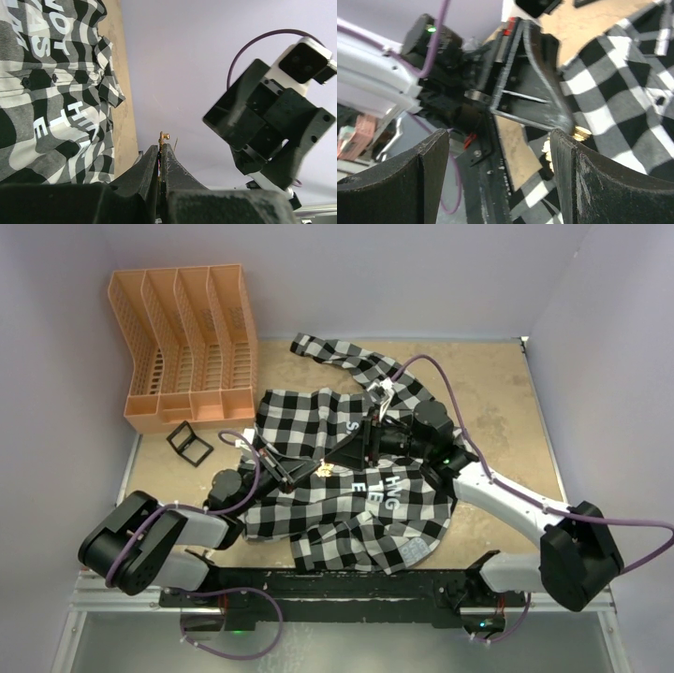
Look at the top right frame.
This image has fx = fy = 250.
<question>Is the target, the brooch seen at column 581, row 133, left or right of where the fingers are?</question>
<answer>To reach the brooch seen at column 581, row 133, the hand has to go right.</answer>
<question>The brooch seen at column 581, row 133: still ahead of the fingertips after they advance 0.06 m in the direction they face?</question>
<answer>No.</answer>
